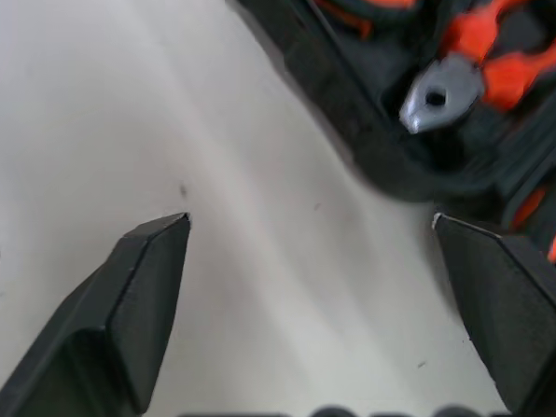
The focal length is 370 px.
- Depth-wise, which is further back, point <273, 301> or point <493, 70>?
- Farther: point <493, 70>
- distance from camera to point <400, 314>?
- Depth: 0.127 meters.
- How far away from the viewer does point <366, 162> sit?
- It's about 0.135 meters away.
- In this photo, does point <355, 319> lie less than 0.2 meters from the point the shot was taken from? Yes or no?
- Yes.
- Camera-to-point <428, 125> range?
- Around 0.124 meters.
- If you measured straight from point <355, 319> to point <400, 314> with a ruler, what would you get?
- 0.017 meters
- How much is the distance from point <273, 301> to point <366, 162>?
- ~0.060 meters
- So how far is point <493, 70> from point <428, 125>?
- Best guess: 0.043 meters.
